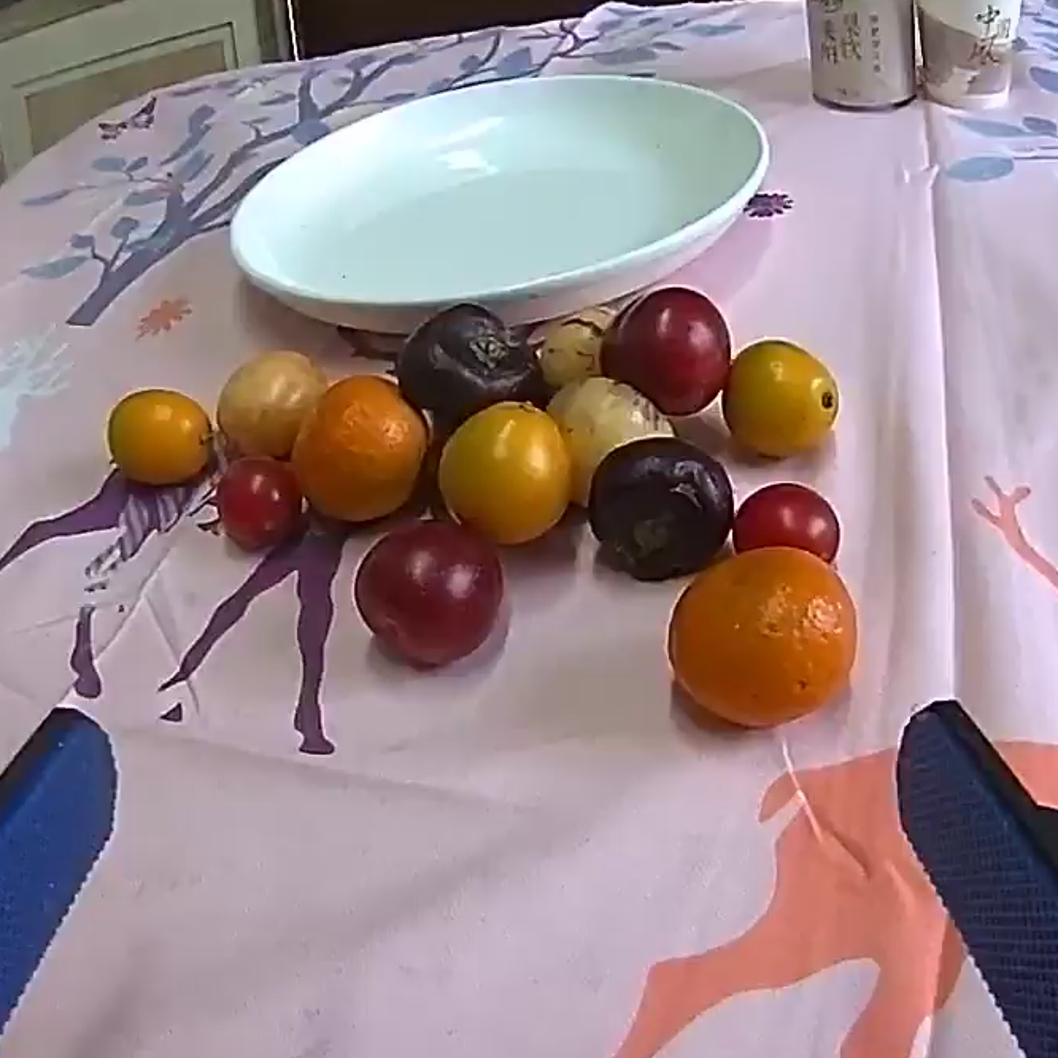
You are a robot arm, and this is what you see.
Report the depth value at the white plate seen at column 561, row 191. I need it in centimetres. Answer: 48
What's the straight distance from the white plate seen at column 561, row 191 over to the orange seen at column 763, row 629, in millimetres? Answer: 316
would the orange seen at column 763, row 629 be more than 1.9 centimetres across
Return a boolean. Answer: True
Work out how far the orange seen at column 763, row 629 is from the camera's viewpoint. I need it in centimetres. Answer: 22
